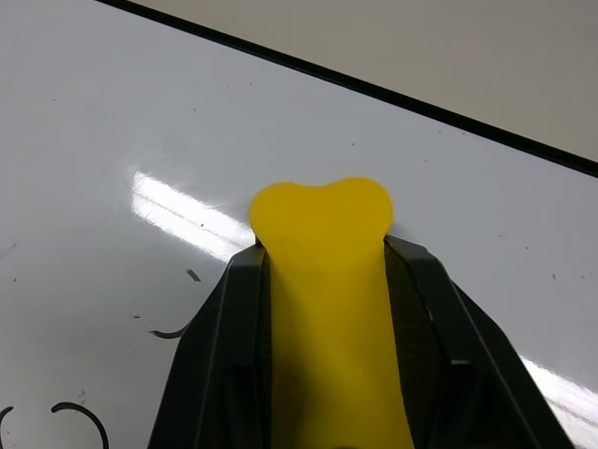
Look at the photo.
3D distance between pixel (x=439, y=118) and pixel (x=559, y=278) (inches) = 2.2
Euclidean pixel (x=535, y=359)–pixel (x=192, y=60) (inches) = 5.4
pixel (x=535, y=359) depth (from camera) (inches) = 4.0
